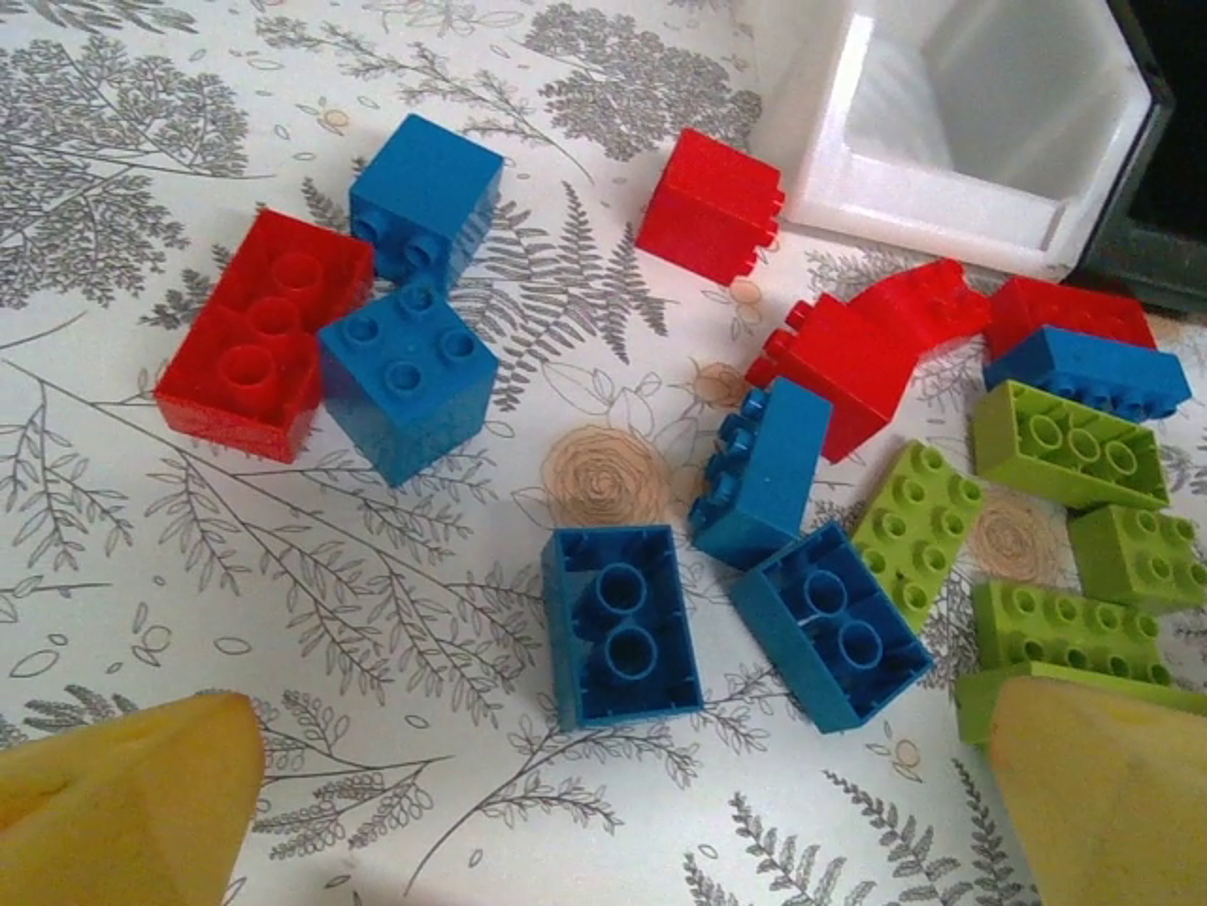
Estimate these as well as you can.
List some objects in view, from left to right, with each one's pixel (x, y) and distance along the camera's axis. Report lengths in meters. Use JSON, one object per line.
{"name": "red toy brick", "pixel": [246, 376], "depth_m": 0.187}
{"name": "blue toy brick", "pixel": [406, 378], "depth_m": 0.175}
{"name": "blue toy brick", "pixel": [427, 201], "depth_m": 0.209}
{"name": "blue toy brick", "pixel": [621, 644], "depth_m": 0.185}
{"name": "red toy brick", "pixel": [713, 204], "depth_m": 0.242}
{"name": "blue toy brick", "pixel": [759, 476], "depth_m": 0.200}
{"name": "red toy brick", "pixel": [825, 348], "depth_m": 0.228}
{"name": "blue toy brick", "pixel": [832, 635], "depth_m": 0.199}
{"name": "green toy brick", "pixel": [909, 535], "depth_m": 0.231}
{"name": "red toy brick", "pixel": [930, 308], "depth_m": 0.268}
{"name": "white plastic container", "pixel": [996, 134], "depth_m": 0.319}
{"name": "green toy brick", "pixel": [1015, 621], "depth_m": 0.230}
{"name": "red toy brick", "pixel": [1021, 306], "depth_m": 0.279}
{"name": "green toy brick", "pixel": [1043, 444], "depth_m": 0.251}
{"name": "blue toy brick", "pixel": [1136, 384], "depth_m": 0.264}
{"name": "green toy brick", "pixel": [1141, 559], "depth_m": 0.241}

